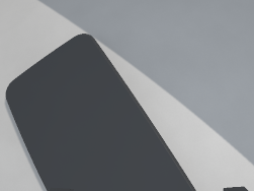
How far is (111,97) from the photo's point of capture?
0.506ft

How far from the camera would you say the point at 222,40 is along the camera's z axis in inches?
6.49

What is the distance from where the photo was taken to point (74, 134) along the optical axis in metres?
0.15

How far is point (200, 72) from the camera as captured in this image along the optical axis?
6.27 inches

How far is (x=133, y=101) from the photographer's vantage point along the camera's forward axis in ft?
0.50

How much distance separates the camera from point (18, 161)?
0.523 ft

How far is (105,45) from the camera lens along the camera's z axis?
178 mm

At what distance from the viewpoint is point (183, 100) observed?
6.10 inches

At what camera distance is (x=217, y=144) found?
14.2 centimetres
